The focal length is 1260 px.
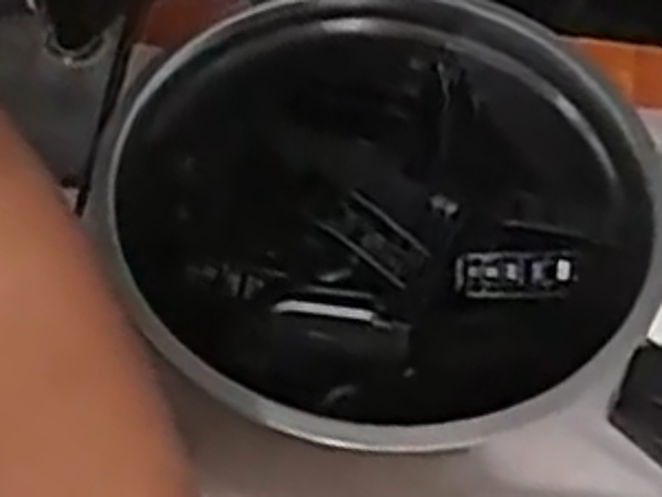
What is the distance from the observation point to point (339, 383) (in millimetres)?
444

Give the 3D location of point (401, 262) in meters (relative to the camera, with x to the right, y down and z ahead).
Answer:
(0.024, 0.005, 0.429)

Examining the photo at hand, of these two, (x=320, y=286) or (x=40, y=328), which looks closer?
(x=40, y=328)

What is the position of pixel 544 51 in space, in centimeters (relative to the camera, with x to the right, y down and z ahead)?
(8.5, -7.9, 50.2)

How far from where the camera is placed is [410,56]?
527 millimetres

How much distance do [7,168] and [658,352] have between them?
0.260 m

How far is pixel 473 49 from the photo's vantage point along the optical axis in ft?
1.690

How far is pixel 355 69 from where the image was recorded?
1.671 feet

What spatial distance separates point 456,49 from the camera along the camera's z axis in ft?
1.701

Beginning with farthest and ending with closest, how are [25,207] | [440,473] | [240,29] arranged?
[240,29], [440,473], [25,207]

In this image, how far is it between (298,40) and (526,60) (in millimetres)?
93

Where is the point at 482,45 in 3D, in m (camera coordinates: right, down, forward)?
(0.062, -0.083, 0.513)

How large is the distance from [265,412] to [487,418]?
0.072 m

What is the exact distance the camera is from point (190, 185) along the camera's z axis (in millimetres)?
481

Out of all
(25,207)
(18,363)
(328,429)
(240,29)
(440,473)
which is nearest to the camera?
(18,363)

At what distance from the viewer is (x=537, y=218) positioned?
18.12 inches

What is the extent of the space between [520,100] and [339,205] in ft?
0.389

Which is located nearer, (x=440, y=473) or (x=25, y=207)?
(x=25, y=207)

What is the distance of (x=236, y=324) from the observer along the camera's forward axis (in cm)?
46.0

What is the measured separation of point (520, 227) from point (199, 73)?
0.138 meters

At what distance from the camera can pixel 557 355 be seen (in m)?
0.427

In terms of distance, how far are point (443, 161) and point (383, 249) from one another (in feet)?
0.217

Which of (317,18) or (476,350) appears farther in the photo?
(317,18)
